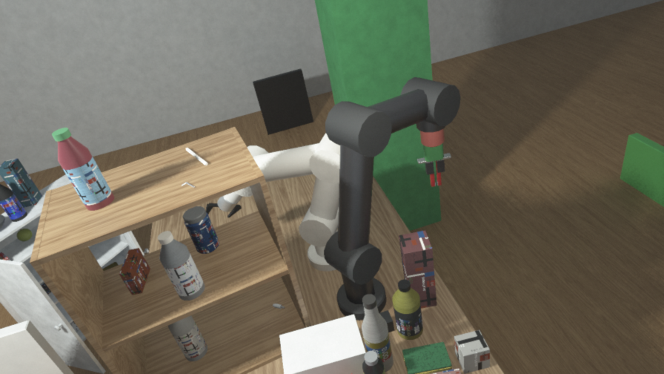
> Tell me the distance from the camera to the surface at 396,110. (in centimetres) Tell me briefly.
Somewhere near 109.7 centimetres.
> How far back from the lens is the sponge at 427,359? (in centimetres) Tell me briefly.
110.8 centimetres from the camera.
> What's the range from the camera to the surface at 387,84? (in centimetres) Tell me briefly.
209.7 centimetres, roughly.
> How far is the jar at 201,230 from me, looking through this camera? (in centimetres) Tell me briefly.
Looks like 114.9 centimetres.
